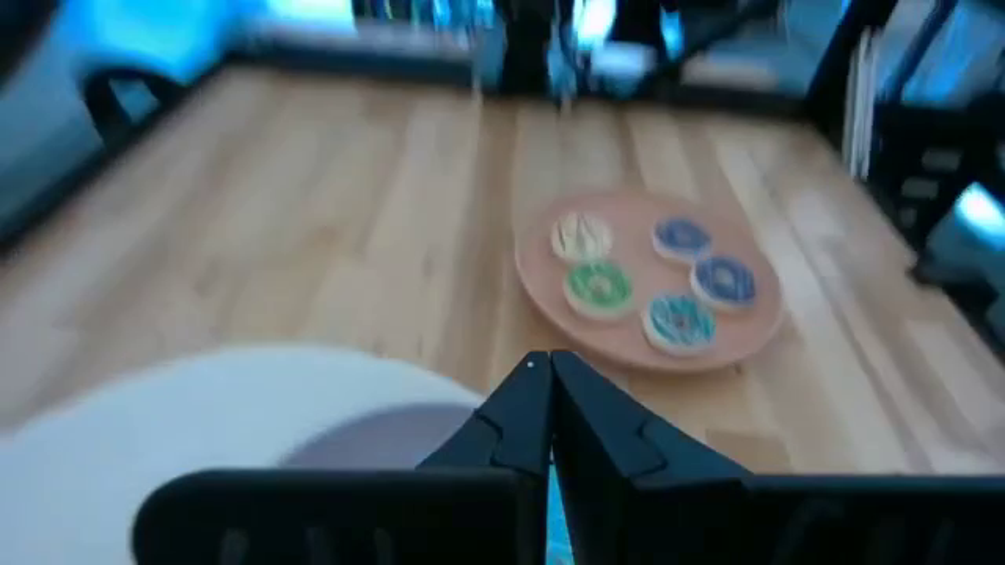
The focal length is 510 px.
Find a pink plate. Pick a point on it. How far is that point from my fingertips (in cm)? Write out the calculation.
Where the fingertips would meet: pixel (553, 376), depth ≈ 11.0 cm
Pink plate: pixel (633, 211), depth ≈ 43.8 cm
Forward = object depth - fingertip depth = 43.8 - 11.0 = 32.8 cm
Right of the fingertips ≈ 10.0 cm
Down from the fingertips ≈ -8.5 cm
Distance = sqrt(forward^2 + right^2 + down^2) = sqrt(32.8^2 + 10.0^2 + (-8.5)^2) = 35.3 cm
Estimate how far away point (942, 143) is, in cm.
62.7
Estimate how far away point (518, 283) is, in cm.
38.6
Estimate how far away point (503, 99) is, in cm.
61.6
